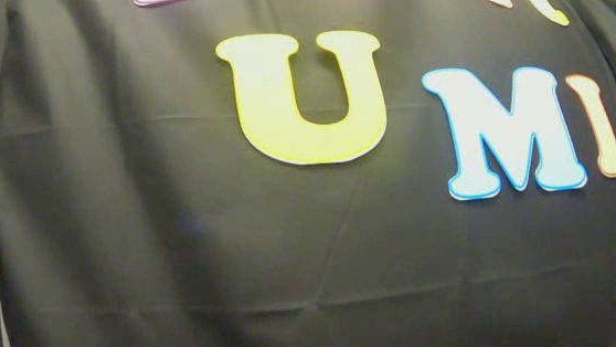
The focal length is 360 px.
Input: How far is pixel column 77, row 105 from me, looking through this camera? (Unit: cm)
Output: 56.6 cm.
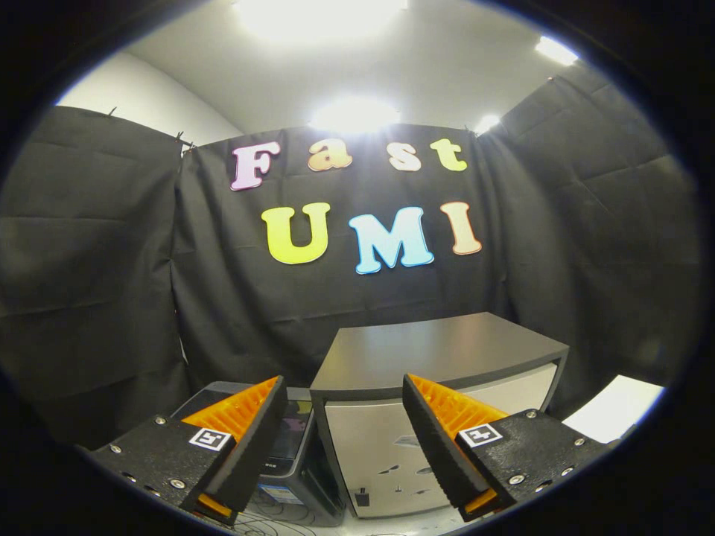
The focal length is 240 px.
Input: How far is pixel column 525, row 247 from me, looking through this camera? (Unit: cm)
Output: 92.8 cm.
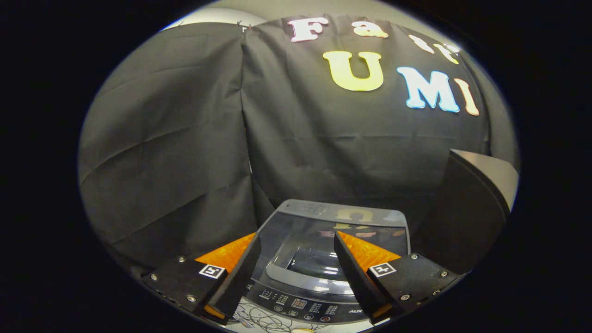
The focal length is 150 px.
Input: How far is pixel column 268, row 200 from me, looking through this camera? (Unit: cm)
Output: 90.9 cm.
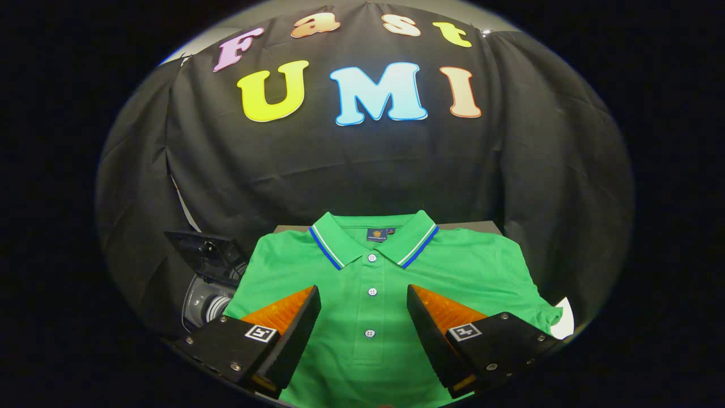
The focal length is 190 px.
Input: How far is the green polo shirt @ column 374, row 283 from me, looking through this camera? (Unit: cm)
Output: 19.0 cm.
